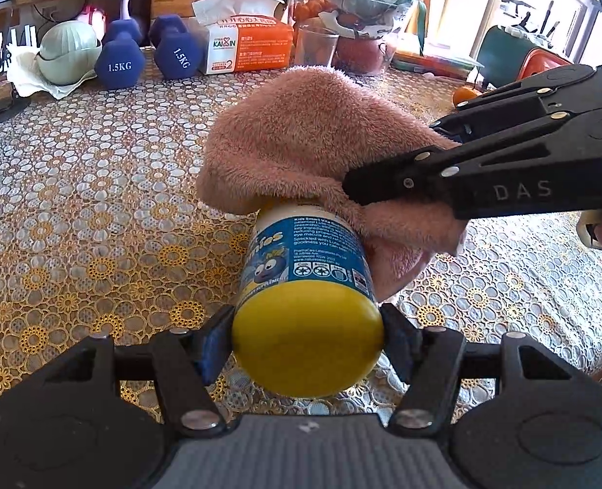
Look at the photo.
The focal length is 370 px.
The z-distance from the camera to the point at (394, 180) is 157 mm.
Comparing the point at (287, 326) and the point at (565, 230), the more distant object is the point at (565, 230).
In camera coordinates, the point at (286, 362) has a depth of 126 mm.
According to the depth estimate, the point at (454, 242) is 143 mm from the camera.
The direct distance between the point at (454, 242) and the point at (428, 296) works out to 107 mm.
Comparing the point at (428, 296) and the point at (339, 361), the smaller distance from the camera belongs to the point at (339, 361).
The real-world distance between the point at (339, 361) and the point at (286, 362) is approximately 19 mm.
